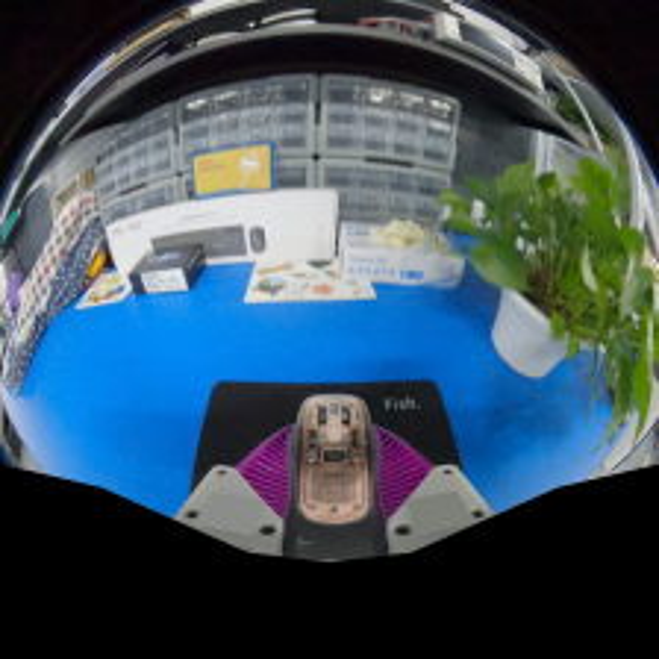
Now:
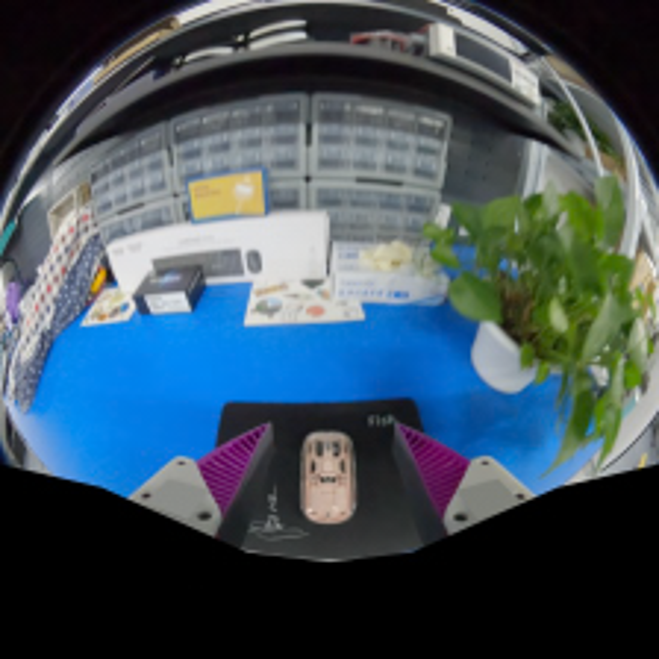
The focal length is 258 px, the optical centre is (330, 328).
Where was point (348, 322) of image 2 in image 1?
[358, 300]
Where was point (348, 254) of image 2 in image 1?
[358, 232]
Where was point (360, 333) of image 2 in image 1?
[371, 313]
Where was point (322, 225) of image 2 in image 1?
[330, 201]
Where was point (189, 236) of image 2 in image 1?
[191, 213]
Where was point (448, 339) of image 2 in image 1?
[466, 321]
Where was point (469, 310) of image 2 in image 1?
[494, 277]
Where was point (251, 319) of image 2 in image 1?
[252, 296]
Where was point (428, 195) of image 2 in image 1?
[438, 177]
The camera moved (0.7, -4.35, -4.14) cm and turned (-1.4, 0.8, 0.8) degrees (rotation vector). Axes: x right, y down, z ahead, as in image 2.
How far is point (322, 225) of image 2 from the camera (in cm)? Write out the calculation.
In image 1: (330, 201)
Lens distortion: too large to triangulate
Depth by eye ≈ 45.3 cm
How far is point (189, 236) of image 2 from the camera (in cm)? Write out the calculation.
In image 1: (191, 213)
Lens distortion: too large to triangulate
Depth by eye ≈ 43.8 cm
